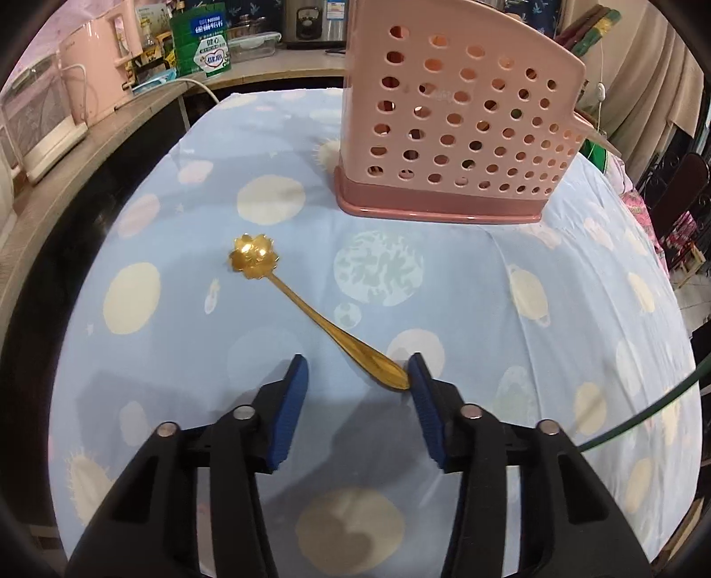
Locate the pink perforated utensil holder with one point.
<453, 129>
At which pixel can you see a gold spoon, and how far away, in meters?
<311, 309>, 0.14 m
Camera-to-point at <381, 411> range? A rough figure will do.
0.11 m
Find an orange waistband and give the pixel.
I don't see an orange waistband.
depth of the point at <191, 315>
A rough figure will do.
0.13 m
